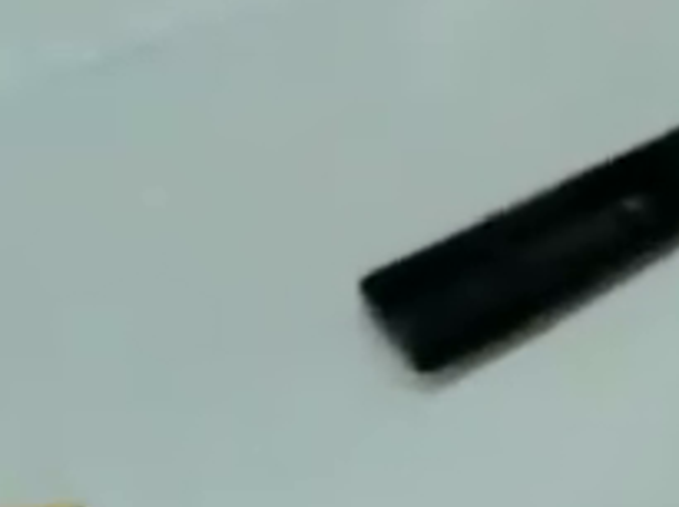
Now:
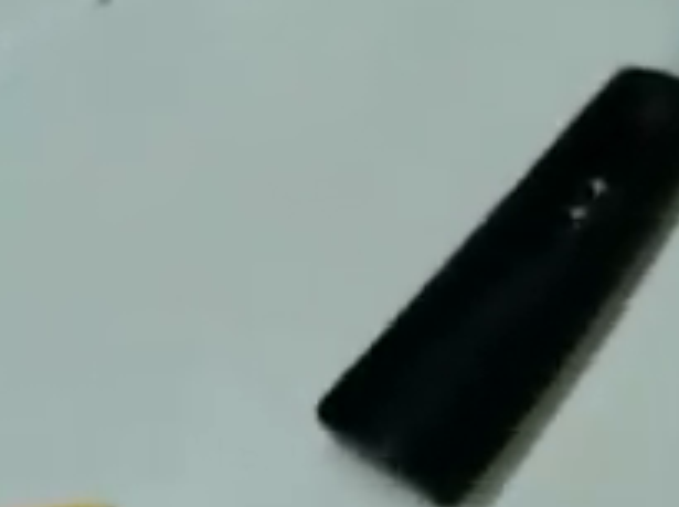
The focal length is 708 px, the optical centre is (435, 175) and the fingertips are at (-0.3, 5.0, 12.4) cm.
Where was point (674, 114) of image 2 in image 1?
out of view
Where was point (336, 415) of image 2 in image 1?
[375, 290]
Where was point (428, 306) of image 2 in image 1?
[485, 234]
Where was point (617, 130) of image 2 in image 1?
[668, 167]
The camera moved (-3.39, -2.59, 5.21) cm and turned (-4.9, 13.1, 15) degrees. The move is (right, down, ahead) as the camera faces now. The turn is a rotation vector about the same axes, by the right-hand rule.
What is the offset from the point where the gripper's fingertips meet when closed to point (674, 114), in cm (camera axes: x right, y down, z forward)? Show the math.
Same point in image 1: out of view, so can't triangulate
Depth by eye ≈ 21.3 cm
Right of the camera ≈ 7.5 cm
Down from the camera ≈ -1.9 cm
From the fingertips = (right, down, depth) - fingertips = (7.5, -1.9, 21.3) - (-0.3, 5.0, 12.4) = (7.8, -6.9, 8.9) cm
Between the fingers? no
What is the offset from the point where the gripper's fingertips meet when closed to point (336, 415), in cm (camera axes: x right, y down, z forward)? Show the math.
Same point in image 1: (375, 290)
Lens distortion: small
Without the rotation = (375, 290) rotated by (4.9, -13.1, -15) degrees = (235, 266)
Disparity in y = 266 - 415 = -149 px
Pixels from centre = 266 - 175 = 91 px
Depth = (focal length * move down - pixels from centre * move ahead) / disparity = (708 * (-2.59) - 91 * 5.21) / (-149) = (-1833.72 - 474.11) / (-149) = -2307.83 / (-149) = 15.5 cm
Right of the camera ≈ -2.3 cm
Down from the camera ≈ 5.5 cm
From the fingertips = (right, down, depth) - fingertips = (-2.3, 5.5, 15.5) - (-0.3, 5.0, 12.4) = (-2.0, 0.5, 3.1) cm
Between the fingers? no
